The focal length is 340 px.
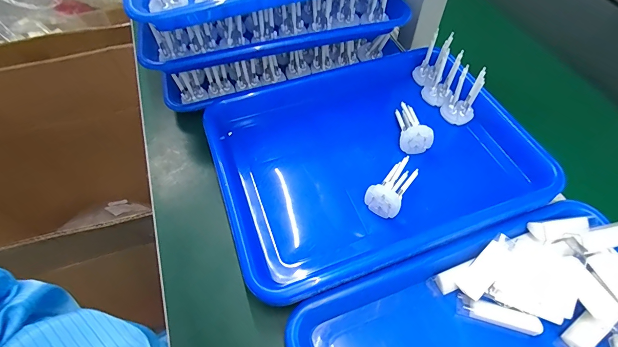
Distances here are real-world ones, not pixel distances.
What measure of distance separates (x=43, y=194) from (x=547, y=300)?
1006mm

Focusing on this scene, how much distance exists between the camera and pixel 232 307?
31.5cm

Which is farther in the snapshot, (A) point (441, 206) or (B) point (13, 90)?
(B) point (13, 90)

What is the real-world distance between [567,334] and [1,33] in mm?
1245

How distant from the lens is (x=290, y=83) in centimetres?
42.0

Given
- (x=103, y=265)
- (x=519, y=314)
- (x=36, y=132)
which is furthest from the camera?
(x=36, y=132)

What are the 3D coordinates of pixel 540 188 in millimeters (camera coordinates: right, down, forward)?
(233, 15, 337)

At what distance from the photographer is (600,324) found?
0.926 ft

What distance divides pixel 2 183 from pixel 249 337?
0.811 meters

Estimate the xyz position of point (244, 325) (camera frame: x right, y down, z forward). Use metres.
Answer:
(-0.059, 0.138, 0.304)

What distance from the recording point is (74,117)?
2.399 feet

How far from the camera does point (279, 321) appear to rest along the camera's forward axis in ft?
1.035

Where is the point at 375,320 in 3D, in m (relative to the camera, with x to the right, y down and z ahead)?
(0.060, 0.133, 0.305)

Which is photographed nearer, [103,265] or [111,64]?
[103,265]

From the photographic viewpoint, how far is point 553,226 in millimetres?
317

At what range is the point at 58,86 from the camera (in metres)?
0.655

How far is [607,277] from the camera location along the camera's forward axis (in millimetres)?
300

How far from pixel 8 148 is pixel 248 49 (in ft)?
2.217

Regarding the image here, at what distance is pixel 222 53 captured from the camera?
385 millimetres

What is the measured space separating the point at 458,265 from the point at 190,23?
34.8cm

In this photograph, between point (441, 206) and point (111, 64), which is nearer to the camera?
point (441, 206)

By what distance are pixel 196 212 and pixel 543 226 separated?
0.356m

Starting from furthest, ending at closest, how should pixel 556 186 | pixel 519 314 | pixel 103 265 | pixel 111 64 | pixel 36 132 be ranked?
pixel 36 132 → pixel 111 64 → pixel 103 265 → pixel 556 186 → pixel 519 314
